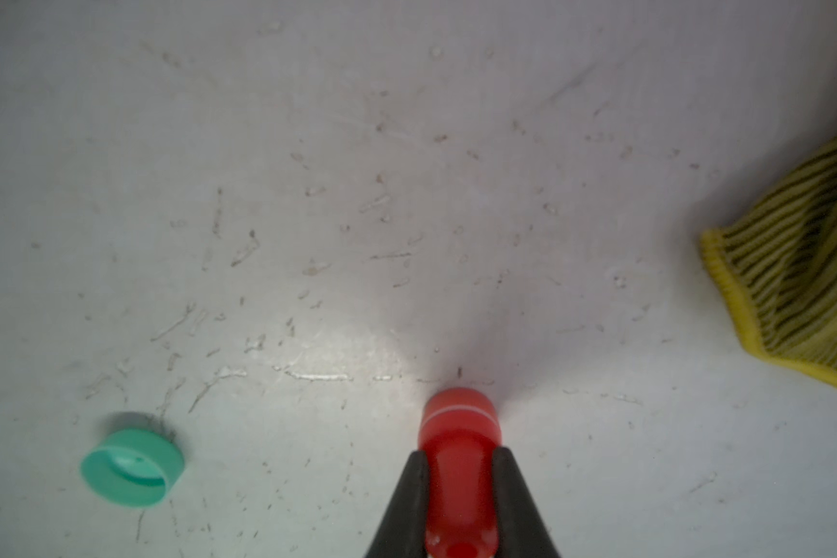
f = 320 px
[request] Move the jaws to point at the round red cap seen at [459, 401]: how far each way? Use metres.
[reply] 0.000 left, 0.012 up
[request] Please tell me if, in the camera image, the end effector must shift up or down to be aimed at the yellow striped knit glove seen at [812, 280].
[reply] up
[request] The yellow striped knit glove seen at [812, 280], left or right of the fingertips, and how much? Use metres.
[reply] 0.088 right
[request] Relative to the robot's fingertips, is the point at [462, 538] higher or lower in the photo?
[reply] lower
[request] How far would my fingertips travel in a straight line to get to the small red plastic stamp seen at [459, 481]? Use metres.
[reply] 0.013
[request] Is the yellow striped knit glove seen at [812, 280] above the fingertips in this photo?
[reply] yes
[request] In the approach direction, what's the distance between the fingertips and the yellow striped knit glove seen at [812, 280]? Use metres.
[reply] 0.011
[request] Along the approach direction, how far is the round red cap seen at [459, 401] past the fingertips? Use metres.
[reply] 0.013
